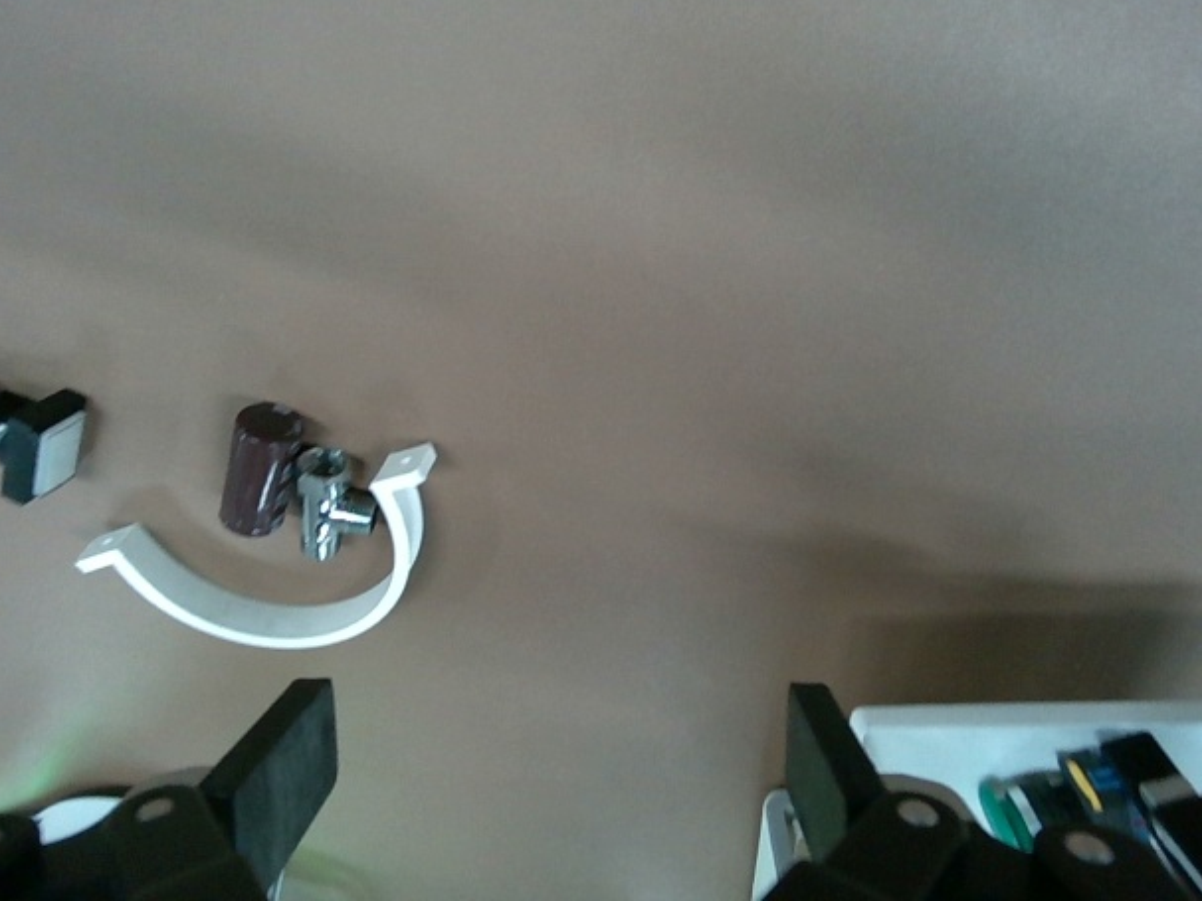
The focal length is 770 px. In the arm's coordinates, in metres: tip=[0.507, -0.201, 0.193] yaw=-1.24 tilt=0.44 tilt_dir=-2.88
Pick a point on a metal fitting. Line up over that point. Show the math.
Metal fitting: pixel (331, 505)
Where the gripper would land: (596, 344)
Offset right in the picture ≈ -0.128 m
Offset up in the picture ≈ -0.075 m
Picture right, in the arm's axes = (cos(yaw), sin(yaw)) = (cos(-1.24), sin(-1.24)) = (0.325, -0.946)
Picture up, in the arm's axes = (-sin(yaw), cos(yaw)) = (0.946, 0.325)
Move = offset right × picture right + offset up × picture up = -0.128 × (0.325, -0.946) + (-0.075) × (0.946, 0.325) = (-0.113, 0.097) m
Goal = tip + move = (0.507, -0.201) + (-0.113, 0.097) = (0.394, -0.104) m
Distance to move = √((-0.113)² + 0.097²) = 0.149 m
Lined up before moving (within 0.02 m)? 0.149 ≥ 0.02, so no
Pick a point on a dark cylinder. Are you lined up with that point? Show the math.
Dark cylinder: pixel (266, 466)
Where the gripper would land: (596, 344)
Offset right in the picture ≈ -0.150 m
Offset up in the picture ≈ -0.047 m
Picture right, in the arm's axes = (cos(yaw), sin(yaw)) = (cos(-1.24), sin(-1.24)) = (0.325, -0.946)
Picture up, in the arm's axes = (-sin(yaw), cos(yaw)) = (0.946, 0.325)
Move = offset right × picture right + offset up × picture up = -0.150 × (0.325, -0.946) + (-0.047) × (0.946, 0.325) = (-0.093, 0.127) m
Goal = tip + move = (0.507, -0.201) + (-0.093, 0.127) = (0.414, -0.074) m
Distance to move = √((-0.093)² + 0.127²) = 0.157 m
Lined up (within 0.02 m)? 0.157 ≥ 0.02, so no
